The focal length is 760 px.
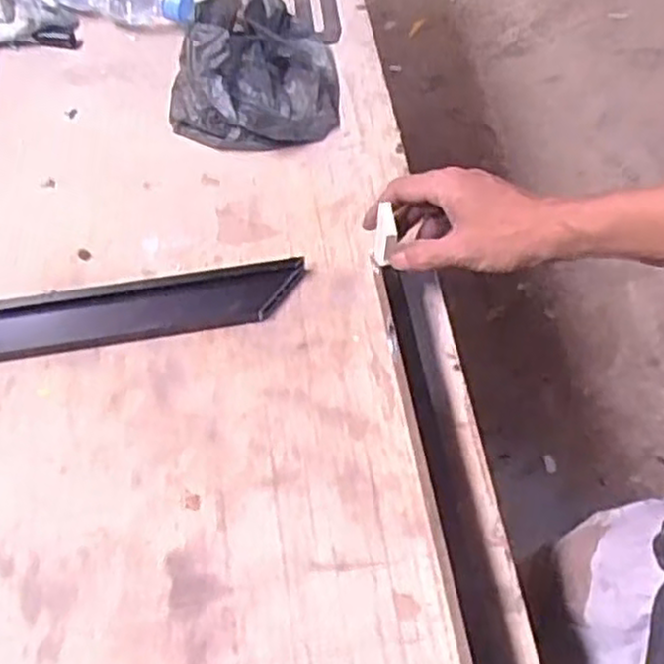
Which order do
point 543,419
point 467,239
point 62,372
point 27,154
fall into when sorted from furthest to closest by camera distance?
point 543,419, point 27,154, point 62,372, point 467,239

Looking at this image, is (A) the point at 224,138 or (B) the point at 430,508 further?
(A) the point at 224,138

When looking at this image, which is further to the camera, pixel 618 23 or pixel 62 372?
pixel 618 23

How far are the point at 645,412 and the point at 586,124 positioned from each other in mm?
760

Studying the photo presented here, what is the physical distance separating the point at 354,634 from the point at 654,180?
159.5cm

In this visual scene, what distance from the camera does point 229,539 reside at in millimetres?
543

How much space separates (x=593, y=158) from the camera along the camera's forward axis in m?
1.80

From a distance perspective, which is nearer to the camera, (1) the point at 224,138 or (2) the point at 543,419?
(1) the point at 224,138

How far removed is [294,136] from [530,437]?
3.041 ft

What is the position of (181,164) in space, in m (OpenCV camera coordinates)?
(-0.142, -0.158, 0.711)

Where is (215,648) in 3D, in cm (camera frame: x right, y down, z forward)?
(-7.7, 20.9, 50.9)

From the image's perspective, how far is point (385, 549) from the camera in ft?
1.77

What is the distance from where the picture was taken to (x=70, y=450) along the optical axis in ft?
1.88

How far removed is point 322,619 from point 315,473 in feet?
0.33

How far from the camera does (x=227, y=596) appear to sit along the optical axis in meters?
0.53

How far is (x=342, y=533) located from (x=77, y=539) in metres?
0.19

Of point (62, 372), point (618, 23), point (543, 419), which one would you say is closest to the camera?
point (62, 372)

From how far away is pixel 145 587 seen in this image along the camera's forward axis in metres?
0.53

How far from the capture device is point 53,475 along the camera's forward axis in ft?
1.85

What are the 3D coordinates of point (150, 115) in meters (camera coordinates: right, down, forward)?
(-0.177, -0.212, 0.735)

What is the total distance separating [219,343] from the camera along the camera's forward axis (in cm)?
61.9

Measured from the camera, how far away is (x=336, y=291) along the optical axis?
2.104ft

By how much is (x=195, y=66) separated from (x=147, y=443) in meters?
0.35
